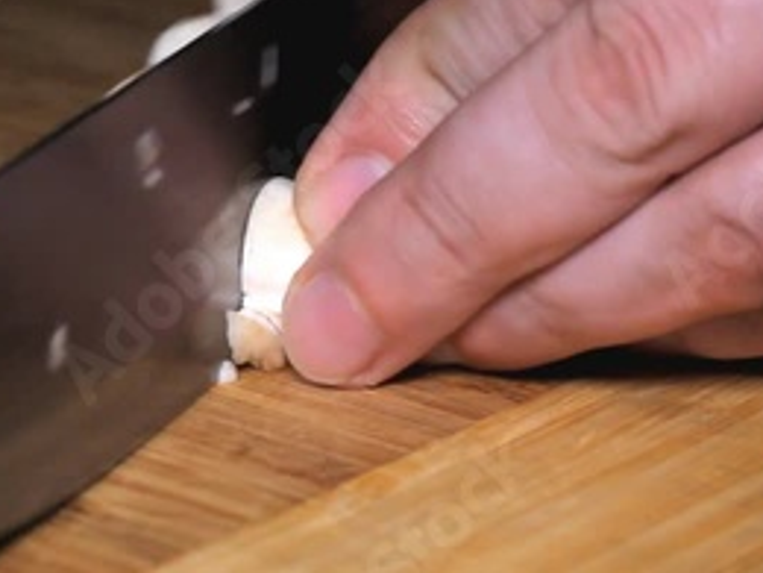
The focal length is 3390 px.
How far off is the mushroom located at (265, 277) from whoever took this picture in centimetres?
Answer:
47.0
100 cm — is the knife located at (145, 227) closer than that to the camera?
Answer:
Yes
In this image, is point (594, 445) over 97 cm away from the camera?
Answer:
No
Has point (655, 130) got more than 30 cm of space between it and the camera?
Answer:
Yes
